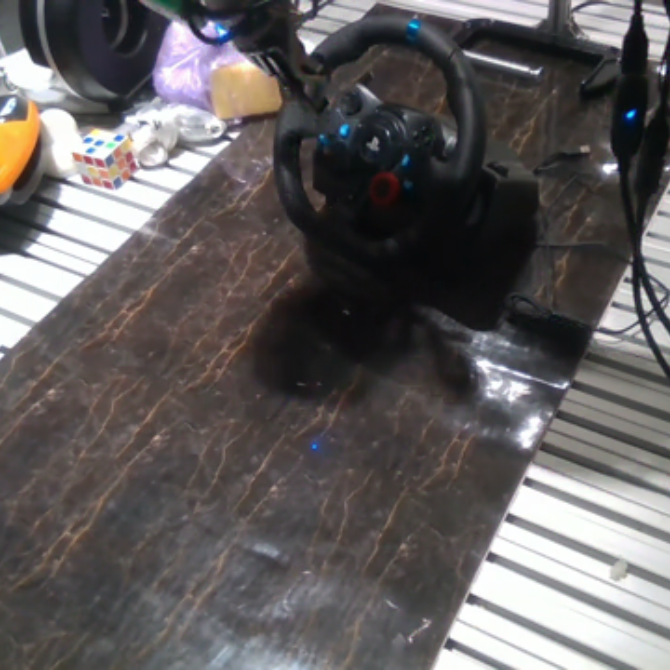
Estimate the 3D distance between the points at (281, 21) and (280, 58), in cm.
4.8
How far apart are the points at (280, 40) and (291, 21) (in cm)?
2.1
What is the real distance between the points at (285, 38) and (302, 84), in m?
0.07
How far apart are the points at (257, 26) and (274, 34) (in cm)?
2.0
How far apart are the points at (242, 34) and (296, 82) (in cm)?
9.6
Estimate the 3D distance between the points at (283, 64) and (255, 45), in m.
0.05
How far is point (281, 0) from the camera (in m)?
0.79
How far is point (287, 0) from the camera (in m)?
0.80
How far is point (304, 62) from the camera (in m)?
0.83
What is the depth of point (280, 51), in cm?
81.7
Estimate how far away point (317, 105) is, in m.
0.91
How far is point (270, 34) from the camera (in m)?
0.79
